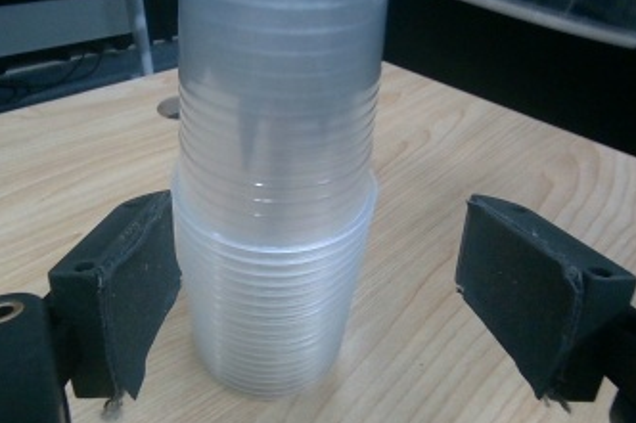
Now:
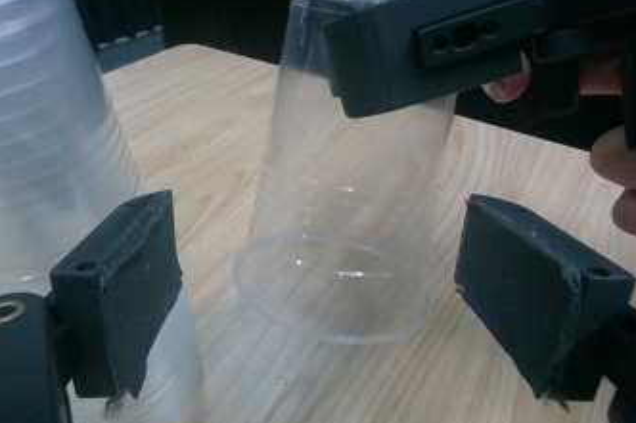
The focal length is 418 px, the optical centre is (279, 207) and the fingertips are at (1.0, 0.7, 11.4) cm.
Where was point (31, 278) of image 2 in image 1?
[260, 201]
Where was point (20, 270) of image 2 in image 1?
[253, 190]
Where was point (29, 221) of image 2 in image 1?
[283, 151]
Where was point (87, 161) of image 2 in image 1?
[351, 113]
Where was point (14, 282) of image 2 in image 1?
[249, 203]
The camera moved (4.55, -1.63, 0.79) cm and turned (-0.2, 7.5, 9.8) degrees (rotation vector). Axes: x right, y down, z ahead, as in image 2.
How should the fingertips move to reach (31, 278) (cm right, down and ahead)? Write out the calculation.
Match in image 1: (260, 201)
Lens distortion: small
Without the rotation = (260, 201) rotated by (0.2, -7.5, -9.8) degrees = (204, 208)
Parallax in x = 204 - 31 = 173 px
Pixels from centre = 204 - 279 = -75 px
Depth = (focal length · move right - pixels from centre · move ahead) / parallax = (418 · 4.55 - (-75) · 0.79) / 173 = (1901.9 - (-59.25)) / 173 = 1961.15 / 173 = 11.3 cm
Right of the camera = (x - centre x) · depth / focal length = (31 - 279) · 11.3 / 418 = -6.7 cm
Down from the camera = (y - centre y) · depth / focal length = (278 - 207) · 11.3 / 418 = 1.9 cm
From the fingertips = (right, down, depth) - fingertips = (-6.7, 1.9, 11.3) - (1.0, 0.7, 11.4) = (-7.7, 1.2, -0.1) cm
Would closing now pinch that exact spot? no
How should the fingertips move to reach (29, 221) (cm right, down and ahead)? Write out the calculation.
Match in image 1: (283, 151)
Lens distortion: small
Without the rotation = (283, 151) rotated by (0.2, -7.5, -9.8) degrees = (218, 154)
Parallax in x = 218 - 29 = 189 px
Pixels from centre = 218 - 279 = -61 px
Depth = (focal length · move right - pixels from centre · move ahead) / parallax = (418 · 4.55 - (-61) · 0.79) / 189 = (1901.9 - (-48.19)) / 189 = 1950.09 / 189 = 10.3 cm
Right of the camera = (x - centre x) · depth / focal length = (29 - 279) · 10.3 / 418 = -6.2 cm
Down from the camera = (y - centre y) · depth / focal length = (221 - 207) · 10.3 / 418 = 0.3 cm
From the fingertips = (right, down, depth) - fingertips = (-6.2, 0.3, 10.3) - (1.0, 0.7, 11.4) = (-7.2, -0.4, -1.1) cm
Would closing now pinch that exact spot? no
